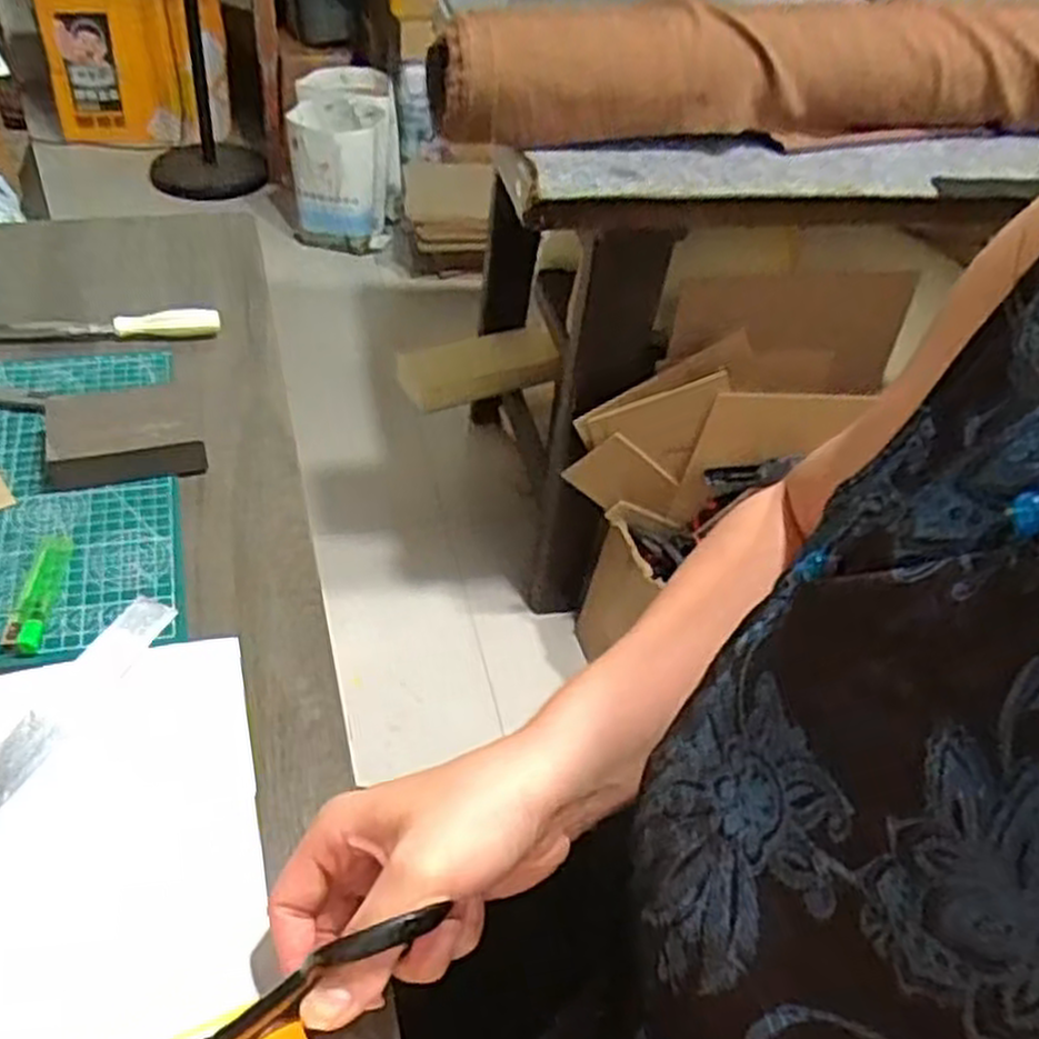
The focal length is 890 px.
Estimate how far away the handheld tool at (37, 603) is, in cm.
50.4
